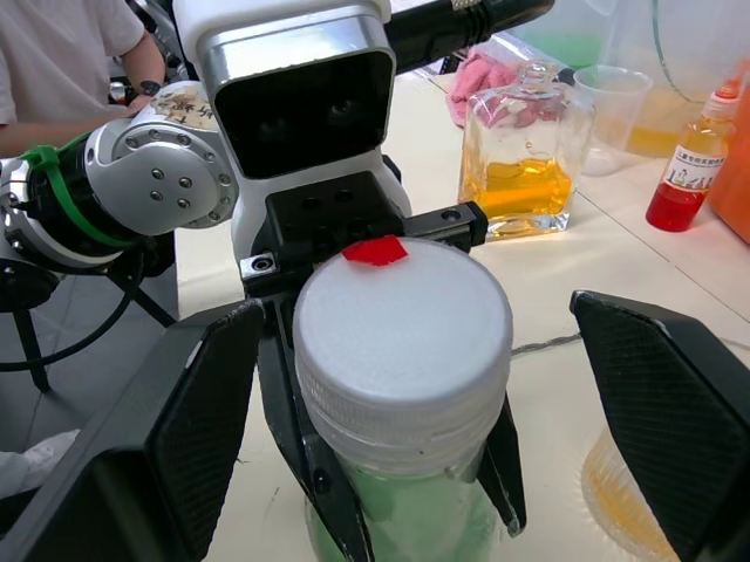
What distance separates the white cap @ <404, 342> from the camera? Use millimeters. Close to 84 mm.
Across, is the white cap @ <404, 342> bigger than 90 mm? no
